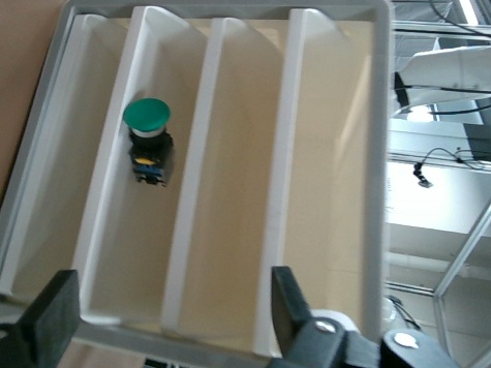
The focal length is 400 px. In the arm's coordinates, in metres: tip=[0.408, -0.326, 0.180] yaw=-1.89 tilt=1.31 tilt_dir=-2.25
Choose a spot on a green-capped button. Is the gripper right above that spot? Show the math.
Green-capped button: pixel (149, 140)
Spot straight below the gripper: left of the picture
Gap right in the picture ≈ 0.166 m
Gap up in the picture ≈ -0.023 m
Picture right, in the arm's axes = (cos(yaw), sin(yaw)) = (cos(-1.89), sin(-1.89)) = (-0.314, -0.949)
Picture up, in the arm's axes = (-sin(yaw), cos(yaw)) = (0.949, -0.314)
Move = gap right × picture right + gap up × picture up = 0.166 × (-0.314, -0.949) + (-0.023) × (0.949, -0.314) = (-0.074, -0.150) m
Target = tip + move = (0.408, -0.326) + (-0.074, -0.150) = (0.334, -0.476) m
Length of the move = √((-0.074)² + (-0.150)²) = 0.167 m
Lined up (within 0.02 m)? 0.167 ≥ 0.02, so no
